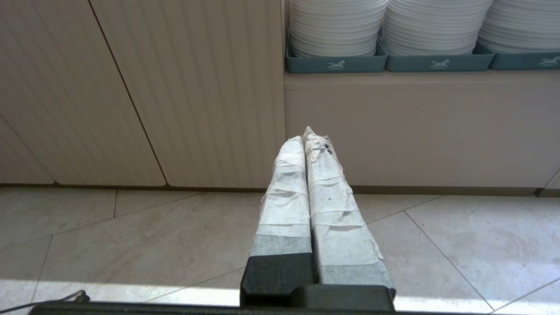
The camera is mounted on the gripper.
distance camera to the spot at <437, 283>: 751 mm
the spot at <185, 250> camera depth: 856 mm
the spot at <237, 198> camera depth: 1005 mm
